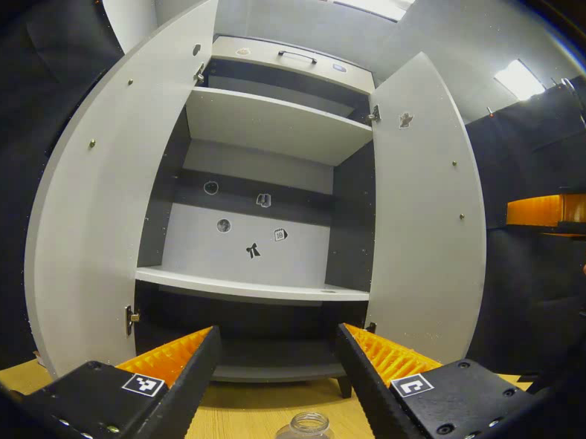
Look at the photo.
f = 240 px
Operator: Next, the distance between the spot at x=169, y=56 and the spot at x=227, y=202.
Options: 13.8 cm | 25.5 cm | 46.8 cm
Robot: 46.8 cm
Operator: Give the depth of the spot at x=447, y=227 relative to the camera.
Options: 14.9 cm | 30.7 cm | 63.3 cm | 7.2 cm
Robot: 30.7 cm
Operator: Is the spot at x=430, y=341 located more distant from the camera compared to the spot at x=227, y=202?
Options: No | Yes
Robot: No
Operator: How far off is the spot at x=123, y=144 from whoever took this picture?
Options: 33.3 cm | 21.7 cm | 14.1 cm
Robot: 21.7 cm
Operator: Tell me the distance from the viewpoint to the spot at x=175, y=384.
Options: 20.5 cm | 36.0 cm | 6.6 cm | 11.6 cm
Robot: 6.6 cm
Operator: How far away does the spot at x=259, y=53 sit from the point where this was shot?
Options: 51.6 cm | 36.2 cm
Robot: 51.6 cm
